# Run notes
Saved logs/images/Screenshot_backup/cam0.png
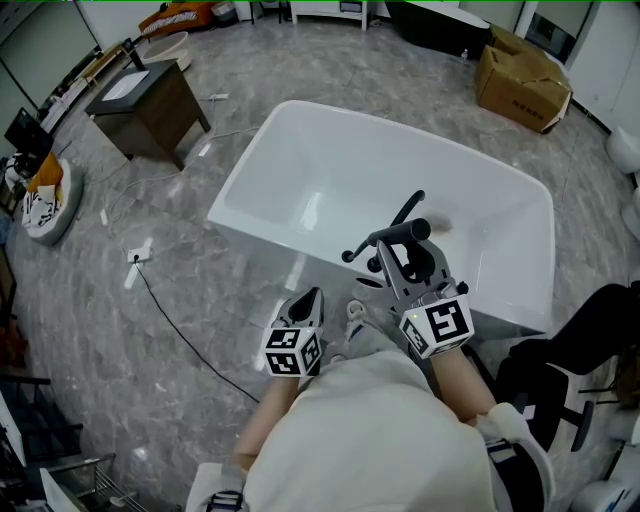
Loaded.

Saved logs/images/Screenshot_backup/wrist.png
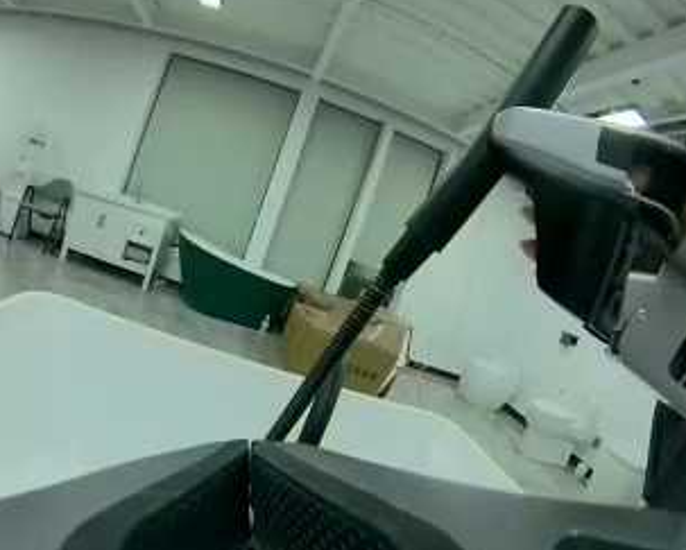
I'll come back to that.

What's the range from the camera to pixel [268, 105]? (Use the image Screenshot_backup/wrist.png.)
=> 3.67 m
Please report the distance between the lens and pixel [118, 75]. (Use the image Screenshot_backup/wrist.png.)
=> 3.07 m
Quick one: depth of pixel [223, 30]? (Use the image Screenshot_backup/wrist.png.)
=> 3.13 m
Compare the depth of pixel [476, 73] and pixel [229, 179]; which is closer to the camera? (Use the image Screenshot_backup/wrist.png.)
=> pixel [476, 73]
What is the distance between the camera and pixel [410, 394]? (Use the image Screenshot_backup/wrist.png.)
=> 3.24 m
